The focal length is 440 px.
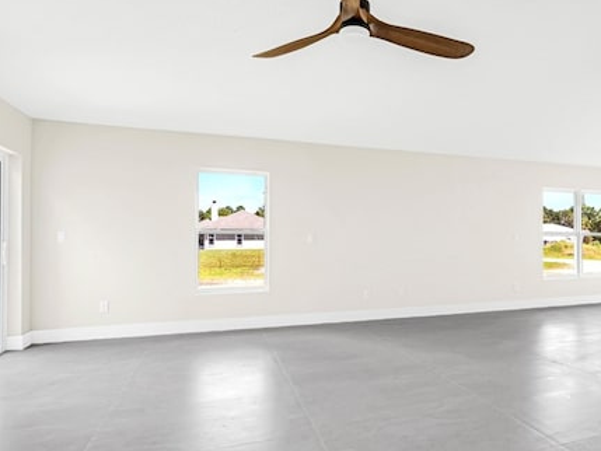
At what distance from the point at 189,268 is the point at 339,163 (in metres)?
2.48

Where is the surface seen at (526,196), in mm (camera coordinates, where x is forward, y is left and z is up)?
(7055, -3871, 492)

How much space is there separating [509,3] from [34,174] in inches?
205

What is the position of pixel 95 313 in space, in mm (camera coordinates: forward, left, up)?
(5457, 2359, -1039)

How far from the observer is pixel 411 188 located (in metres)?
6.53

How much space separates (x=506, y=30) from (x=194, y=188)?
13.0ft

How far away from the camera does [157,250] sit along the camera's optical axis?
563 centimetres

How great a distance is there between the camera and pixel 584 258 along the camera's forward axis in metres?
7.44

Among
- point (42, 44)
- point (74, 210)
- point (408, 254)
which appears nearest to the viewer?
point (42, 44)

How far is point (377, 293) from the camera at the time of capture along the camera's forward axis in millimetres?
6322

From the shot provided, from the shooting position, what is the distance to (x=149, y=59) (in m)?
4.10

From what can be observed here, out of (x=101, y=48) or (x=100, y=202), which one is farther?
(x=100, y=202)

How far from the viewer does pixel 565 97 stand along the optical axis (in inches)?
196

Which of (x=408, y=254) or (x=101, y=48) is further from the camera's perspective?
(x=408, y=254)

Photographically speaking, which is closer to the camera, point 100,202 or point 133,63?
point 133,63

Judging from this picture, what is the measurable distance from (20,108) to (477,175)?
6.05 m

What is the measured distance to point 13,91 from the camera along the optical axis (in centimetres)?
458

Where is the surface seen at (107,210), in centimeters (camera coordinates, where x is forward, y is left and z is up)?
(552, 224, 16)

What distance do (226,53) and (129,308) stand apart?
3239 millimetres

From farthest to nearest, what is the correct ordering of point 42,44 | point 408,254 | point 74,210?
point 408,254
point 74,210
point 42,44

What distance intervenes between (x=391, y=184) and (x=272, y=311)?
2544mm

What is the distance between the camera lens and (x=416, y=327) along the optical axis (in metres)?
5.73

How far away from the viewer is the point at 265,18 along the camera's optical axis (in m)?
3.51
